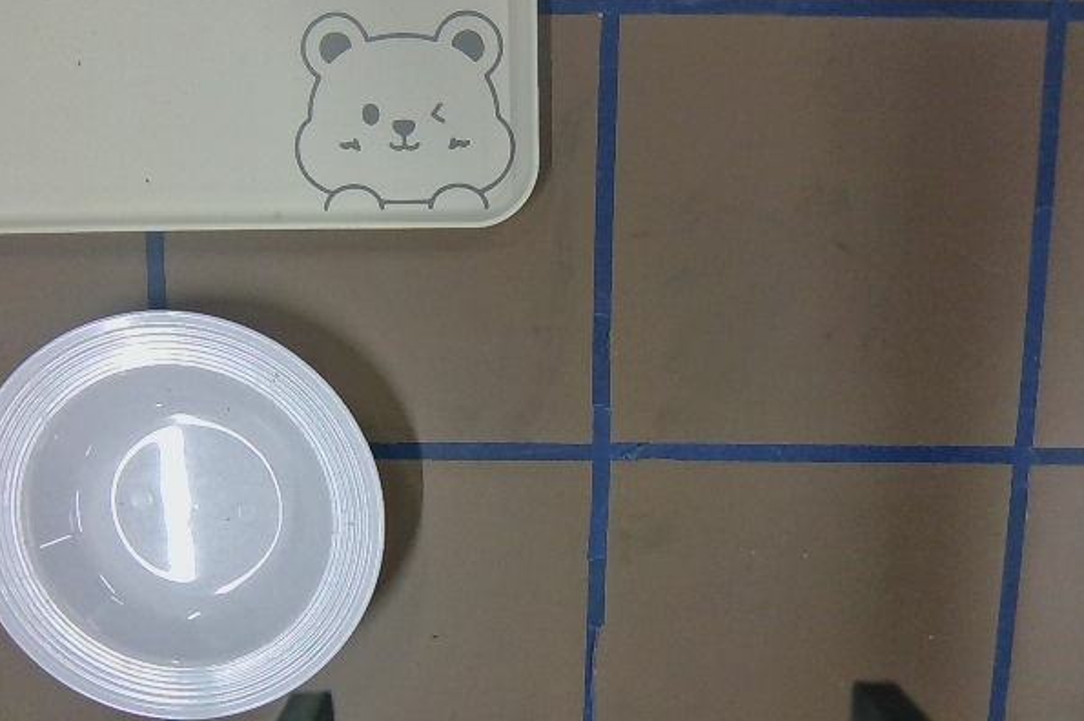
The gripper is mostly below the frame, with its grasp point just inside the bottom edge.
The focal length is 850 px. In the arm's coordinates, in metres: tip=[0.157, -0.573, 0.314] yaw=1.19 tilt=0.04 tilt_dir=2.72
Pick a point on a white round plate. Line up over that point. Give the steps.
White round plate: at (175, 501)
Going straight down, the gripper lands at: (547, 463)
Offset right in the picture ≈ -0.207 m
Offset up in the picture ≈ -0.015 m
Picture right, in the arm's axes = (cos(yaw), sin(yaw)) = (cos(1.19), sin(1.19)) = (0.372, 0.928)
Picture up, in the arm's axes = (-sin(yaw), cos(yaw)) = (-0.928, 0.372)
Move = offset right · picture right + offset up · picture up = -0.207 · (0.372, 0.928) + (-0.015) · (-0.928, 0.372) = (-0.063, -0.198) m
New position = tip + move = (0.157, -0.573) + (-0.063, -0.198) = (0.094, -0.771) m
Distance to move = √((-0.063)² + (-0.198)²) = 0.208 m
Lined up before the move (within 0.02 m)? 0.208 ≥ 0.02, so no
